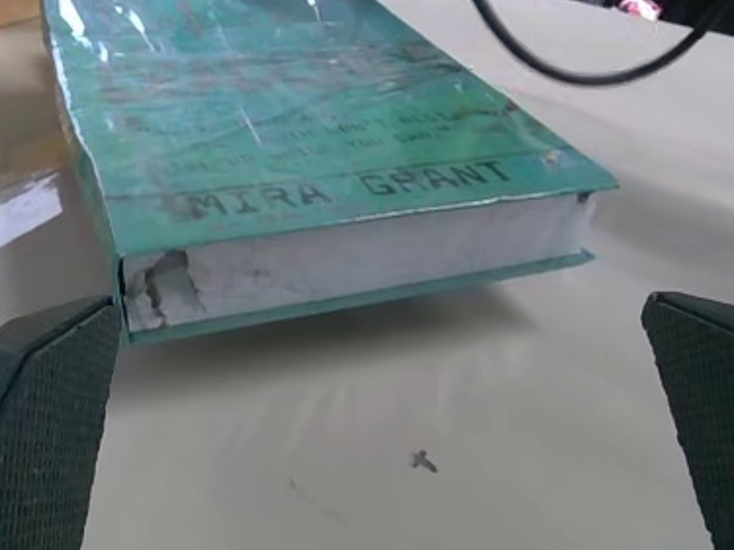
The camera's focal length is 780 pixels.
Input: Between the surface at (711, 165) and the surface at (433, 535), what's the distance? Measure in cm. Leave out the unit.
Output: 30.8
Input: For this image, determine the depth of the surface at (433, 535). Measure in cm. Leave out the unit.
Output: 19.9
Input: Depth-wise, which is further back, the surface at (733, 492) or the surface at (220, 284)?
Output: surface at (220, 284)
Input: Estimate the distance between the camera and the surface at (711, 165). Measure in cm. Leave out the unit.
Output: 42.5
